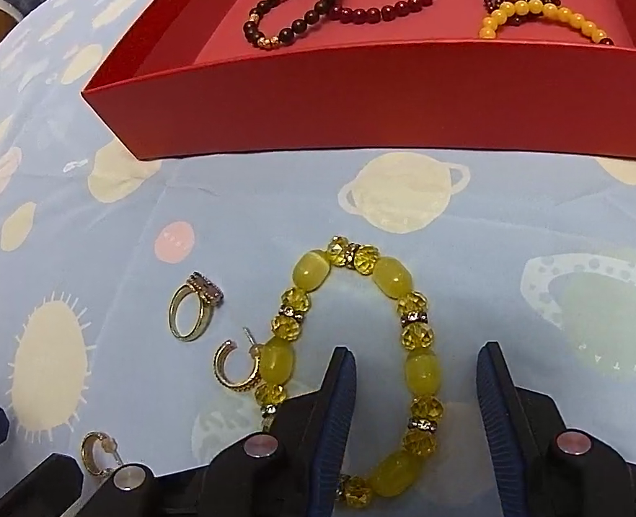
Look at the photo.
What's the length of the vector from the surface at 81,482 to the surface at 298,246?
A. 5 inches
B. 7 inches
Answer: A
How far does the surface at 515,396 lie from the point of view of this shot? Roughly is fine.
Answer: 3 inches.
Give me the depth of the surface at 81,482.
A. 7 inches
B. 5 inches
C. 3 inches
Answer: B
the depth at the surface at 632,357?
A. 1 inch
B. 4 inches
C. 7 inches
D. 2 inches
Answer: B
Would you say the surface at 127,97 lies more than 4.5 inches from where the camera is?
A. Yes
B. No
Answer: A
what is distance of the surface at 298,246 to the camera
Roughly is fine.
Answer: 6 inches.
What is the distance between the camera and the surface at 472,60?
A. 5 inches
B. 2 inches
Answer: A
